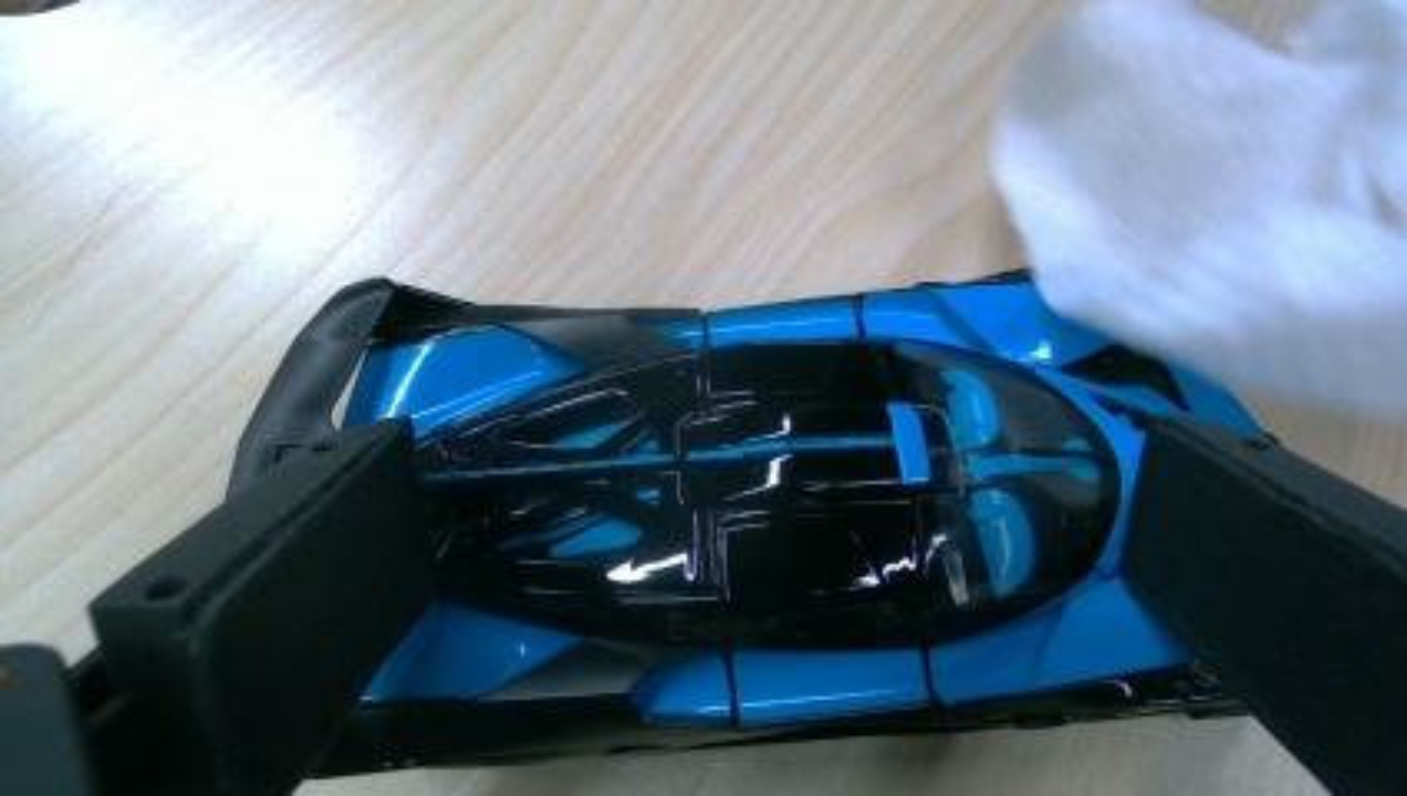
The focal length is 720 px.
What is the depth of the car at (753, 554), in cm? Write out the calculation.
True size ≈ 5.5 cm
Opposite edges: (739, 310), (765, 741)
Size in the image = √((765 − 739)² + (741 − 310)²) = 432 px
Distance from the camera = focal length × true size ÷ size in the image = 720 × 5.5 ÷ 432 = 9.2 cm
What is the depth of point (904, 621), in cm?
8.2
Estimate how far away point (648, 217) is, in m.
0.159
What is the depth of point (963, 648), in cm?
8.2
